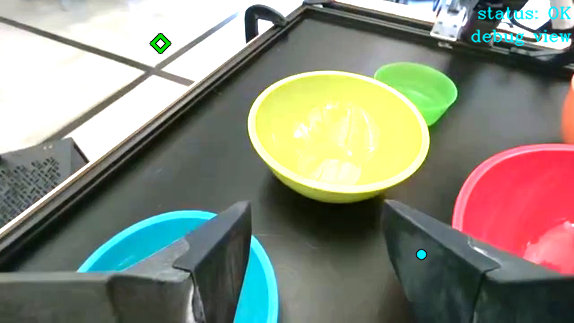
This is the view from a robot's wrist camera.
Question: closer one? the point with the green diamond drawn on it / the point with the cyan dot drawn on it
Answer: point with the cyan dot drawn on it

